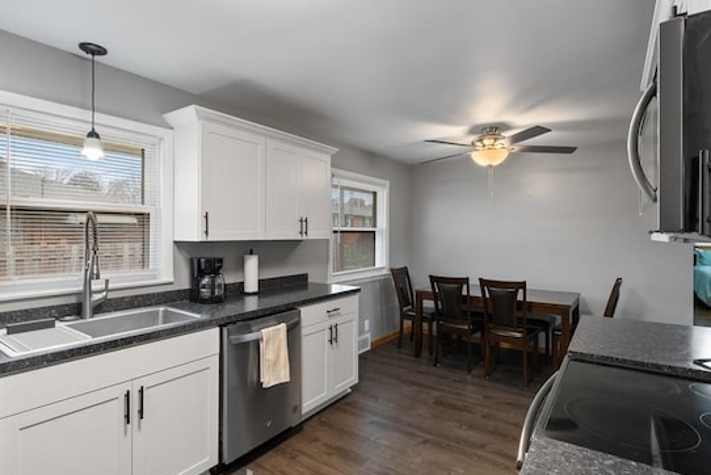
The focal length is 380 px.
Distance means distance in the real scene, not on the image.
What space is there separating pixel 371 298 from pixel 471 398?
177 cm

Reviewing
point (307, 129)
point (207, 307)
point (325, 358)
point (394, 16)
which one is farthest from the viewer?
point (307, 129)

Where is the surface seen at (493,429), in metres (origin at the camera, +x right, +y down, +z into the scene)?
(1.00, 1.39, 2.75)

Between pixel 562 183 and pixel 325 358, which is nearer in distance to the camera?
pixel 325 358

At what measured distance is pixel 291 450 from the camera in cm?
248

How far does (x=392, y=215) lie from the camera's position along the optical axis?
5.19 metres

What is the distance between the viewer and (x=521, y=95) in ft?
9.00

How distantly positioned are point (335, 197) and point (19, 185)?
2.78 meters

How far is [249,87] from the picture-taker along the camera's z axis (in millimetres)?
2692

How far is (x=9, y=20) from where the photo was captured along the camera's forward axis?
6.05 ft

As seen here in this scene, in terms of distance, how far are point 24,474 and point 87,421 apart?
0.80 feet

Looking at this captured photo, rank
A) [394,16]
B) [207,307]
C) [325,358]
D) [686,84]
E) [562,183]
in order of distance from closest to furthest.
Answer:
[686,84], [394,16], [207,307], [325,358], [562,183]

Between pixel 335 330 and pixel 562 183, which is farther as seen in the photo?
pixel 562 183

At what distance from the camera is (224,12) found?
5.81 ft

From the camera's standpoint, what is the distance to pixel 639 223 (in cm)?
413

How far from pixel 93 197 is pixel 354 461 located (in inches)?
89.9

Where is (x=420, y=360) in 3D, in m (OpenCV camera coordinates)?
(0.72, 1.36, 4.22)

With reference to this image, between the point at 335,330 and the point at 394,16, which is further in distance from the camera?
the point at 335,330

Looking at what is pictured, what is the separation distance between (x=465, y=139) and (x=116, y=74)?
3122 millimetres

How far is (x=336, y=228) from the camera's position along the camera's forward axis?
4.36m

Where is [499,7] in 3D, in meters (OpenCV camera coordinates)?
(0.65, -1.04, 1.70)

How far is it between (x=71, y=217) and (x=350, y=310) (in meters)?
2.07

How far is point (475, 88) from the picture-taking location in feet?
8.67
